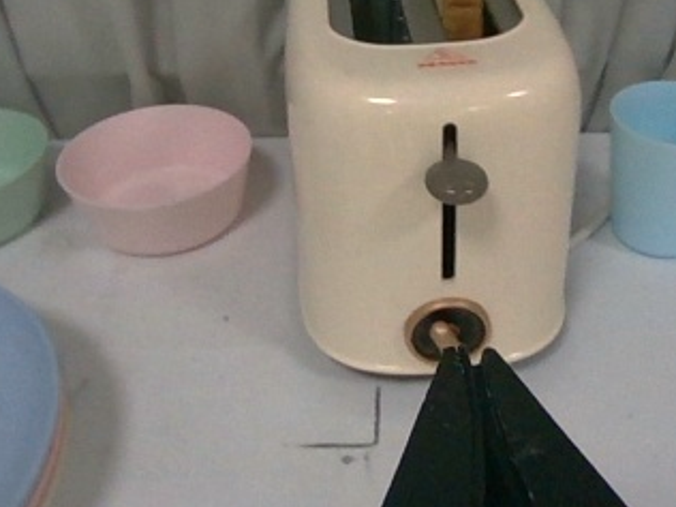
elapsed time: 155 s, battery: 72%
I need to know which is nearer the camera, the spot at (433, 420) or the spot at (249, 105).

The spot at (433, 420)

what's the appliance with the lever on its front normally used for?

it's normally used for toasting slices of bread.

Is the spot at (140, 3) nearer to the camera than the spot at (508, 163), or the other way round?

The spot at (508, 163)

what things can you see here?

toaster, bowls, cup, plates, gripper, curtain

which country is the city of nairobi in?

kenya

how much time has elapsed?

155 seconds have elapsed.

Looking at this photo, what's the depth of the cream toaster at (431, 167)? Round it.

33 cm

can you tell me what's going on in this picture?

a dark gripper is pointing at the knob of a cream appliance on a white table, with pastel dishes around it.

How far away does the spot at (234, 334) sit from the point where this was shot? Round it.

46 cm

